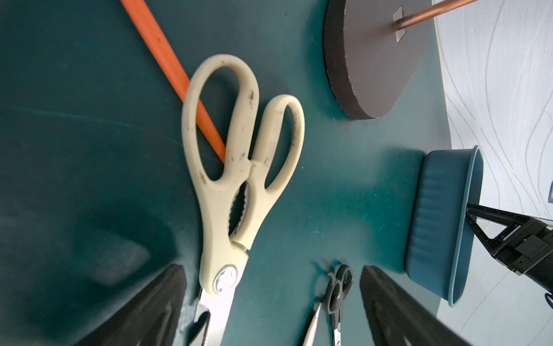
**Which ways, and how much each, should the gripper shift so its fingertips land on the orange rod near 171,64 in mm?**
46mm to the left, 88mm up and 35mm forward in the hand's frame.

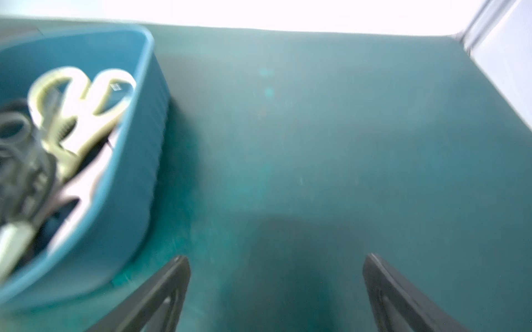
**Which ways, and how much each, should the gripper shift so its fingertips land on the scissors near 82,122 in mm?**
179mm to the left, 42mm up and 110mm forward in the hand's frame.

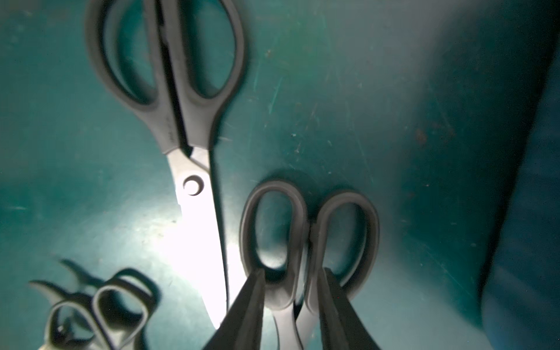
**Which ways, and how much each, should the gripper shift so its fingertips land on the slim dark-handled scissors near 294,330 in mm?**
3mm to the right, 39mm down and 2mm forward in the hand's frame.

